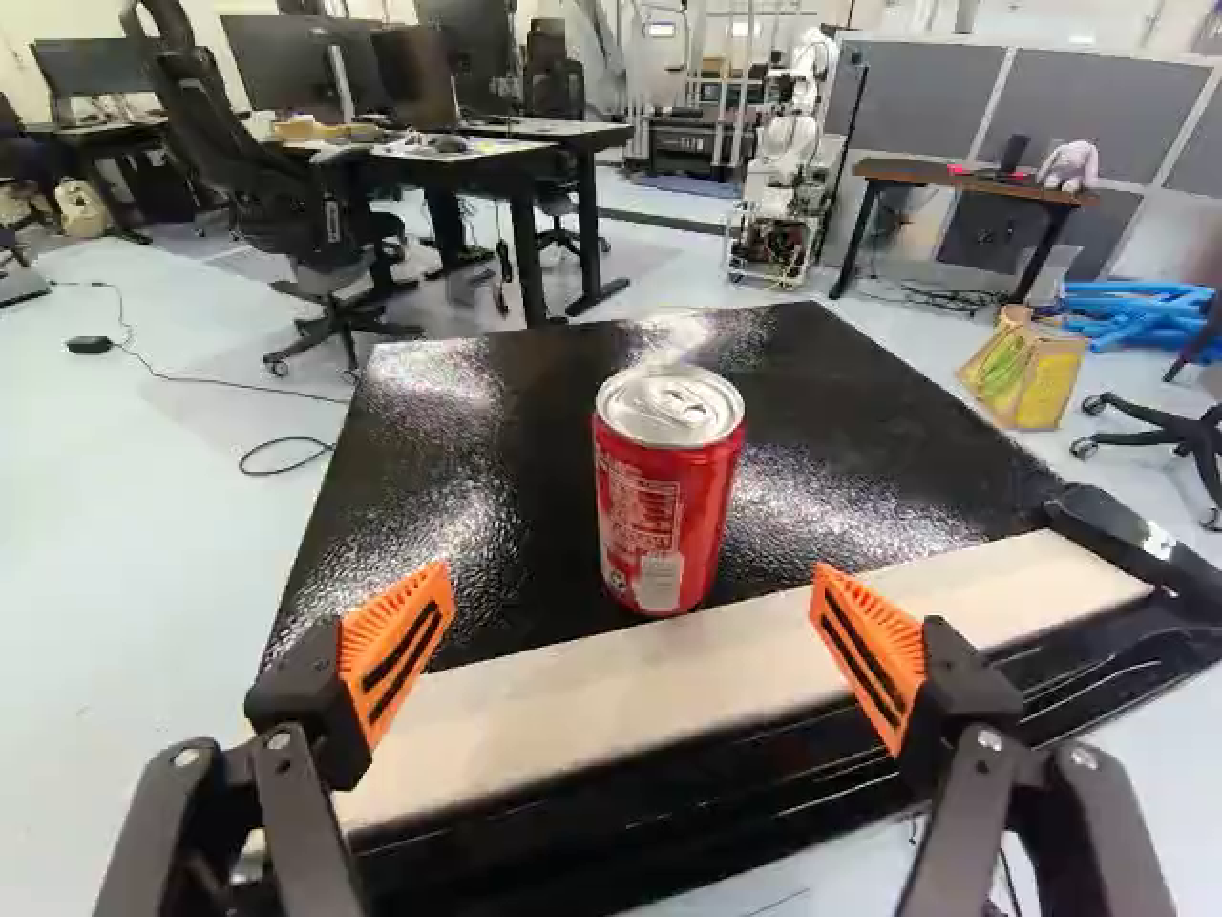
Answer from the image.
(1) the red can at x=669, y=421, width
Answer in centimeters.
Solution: 5.3 cm
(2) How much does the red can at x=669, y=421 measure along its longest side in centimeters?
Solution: 11.3 cm
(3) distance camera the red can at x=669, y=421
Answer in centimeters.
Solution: 16.1 cm
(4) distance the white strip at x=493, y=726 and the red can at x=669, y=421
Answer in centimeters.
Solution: 13.7 cm
